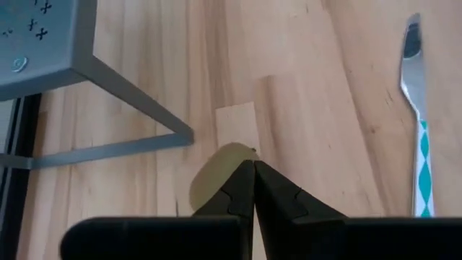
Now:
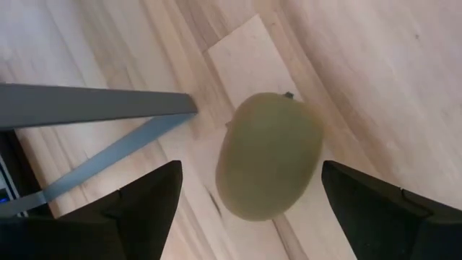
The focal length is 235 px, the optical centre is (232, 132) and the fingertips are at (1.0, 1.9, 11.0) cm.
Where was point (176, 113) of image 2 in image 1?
[179, 137]
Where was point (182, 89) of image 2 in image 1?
[189, 125]
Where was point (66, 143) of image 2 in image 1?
[79, 127]
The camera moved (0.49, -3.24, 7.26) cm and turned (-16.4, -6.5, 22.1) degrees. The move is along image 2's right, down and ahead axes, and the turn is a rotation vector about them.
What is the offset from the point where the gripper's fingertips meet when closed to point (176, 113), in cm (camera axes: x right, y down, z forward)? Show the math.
Same point in image 1: (179, 137)
Lens distortion: small
Corrected for the turn = (179, 137) rotated by (16.4, 6.5, -22.1) degrees = (198, 85)
Disparity in y = 85 - 113 = -28 px
Pixels from centre = 85 - 132 = -47 px
Depth = (focal length × move down - pixels from centre × move ahead) / disparity = (235 × (-3.24) - (-47) × 7.26) / (-28) = (-761.4 - (-341.22)) / (-28) = -420.18 / (-28) = 15.0 cm
Right of the camera = (x - centre x) × depth / focal length = (176 - 232) × 15.0 / 235 = -3.6 cm
Down from the camera = (y - centre y) × depth / focal length = (113 - 132) × 15.0 / 235 = -1.2 cm
From the fingertips = (right, down, depth) - fingertips = (-3.6, -1.2, 15.0) - (1.0, 1.9, 11.0) = (-4.6, -3.1, 4.0) cm
Would the fingertips close on that exact spot? no
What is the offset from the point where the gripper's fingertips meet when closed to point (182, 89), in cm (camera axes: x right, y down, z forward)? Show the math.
Same point in image 1: (189, 125)
Lens distortion: small
Corrected for the turn = (189, 125) rotated by (16.4, 6.5, -22.1) degrees = (202, 70)
Disparity in x = 202 - 182 = 20 px
Pixels from centre = 202 - 232 = -30 px
Depth = (focal length × move right - pixels from centre × move ahead) / disparity = (235 × 0.49 - (-30) × 7.26) / 20 = (115.15 - (-217.8)) / 20 = 332.95 / 20 = 16.6 cm
Right of the camera = (x - centre x) × depth / focal length = (182 - 232) × 16.6 / 235 = -3.5 cm
Down from the camera = (y - centre y) × depth / focal length = (89 - 132) × 16.6 / 235 = -3.0 cm
From the fingertips = (right, down, depth) - fingertips = (-3.5, -3.0, 16.6) - (1.0, 1.9, 11.0) = (-4.5, -4.9, 5.6) cm
Would the fingertips close on that exact spot? no
